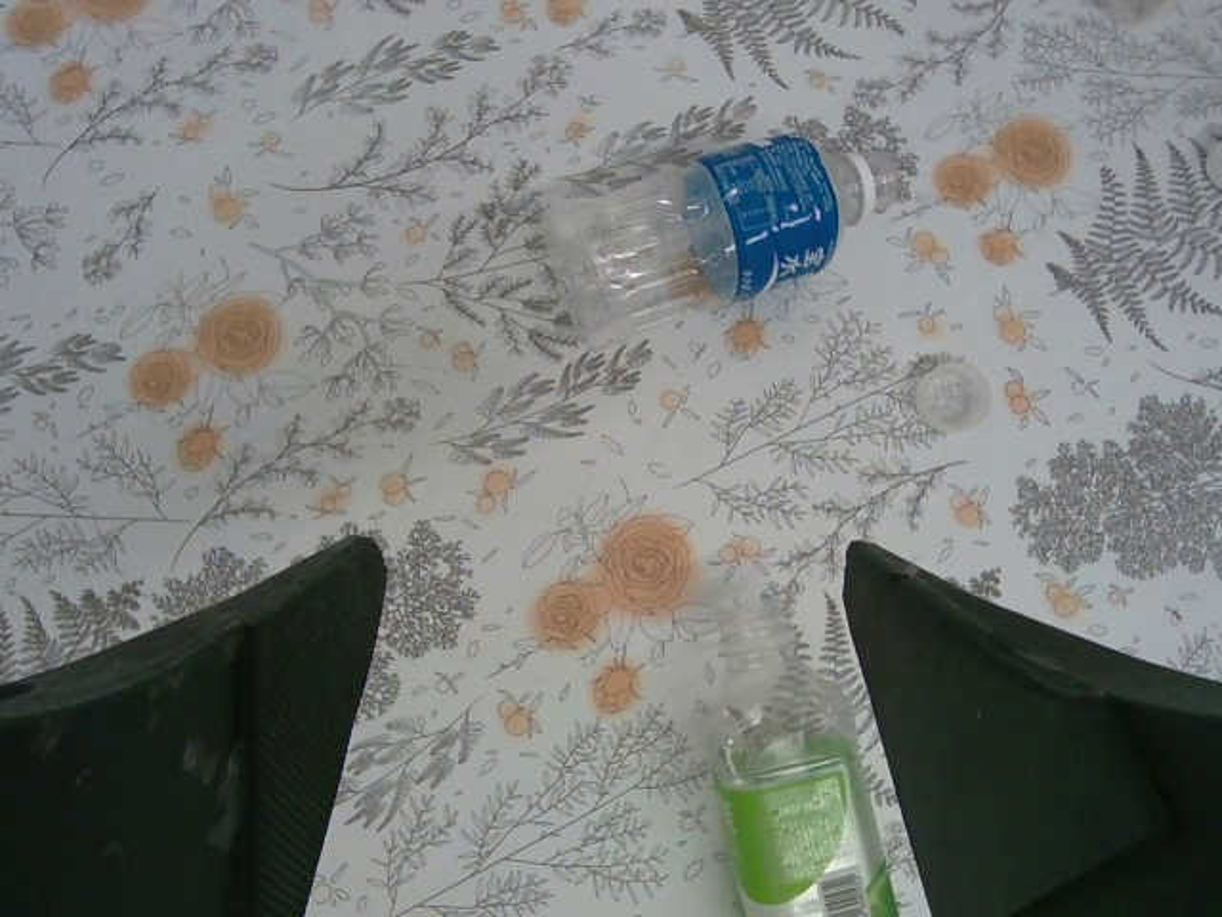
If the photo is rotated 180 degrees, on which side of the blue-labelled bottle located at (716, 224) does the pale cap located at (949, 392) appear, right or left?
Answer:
left
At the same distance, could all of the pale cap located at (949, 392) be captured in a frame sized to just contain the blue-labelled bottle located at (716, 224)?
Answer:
yes
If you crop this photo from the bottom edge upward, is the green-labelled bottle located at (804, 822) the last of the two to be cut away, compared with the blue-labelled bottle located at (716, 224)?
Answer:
no
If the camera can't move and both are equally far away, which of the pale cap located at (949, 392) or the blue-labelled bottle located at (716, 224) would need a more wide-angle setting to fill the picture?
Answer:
the blue-labelled bottle
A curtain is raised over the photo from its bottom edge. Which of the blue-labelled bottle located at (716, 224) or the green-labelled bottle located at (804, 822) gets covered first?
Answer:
the green-labelled bottle
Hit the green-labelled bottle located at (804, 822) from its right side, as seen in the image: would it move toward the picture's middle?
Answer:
yes
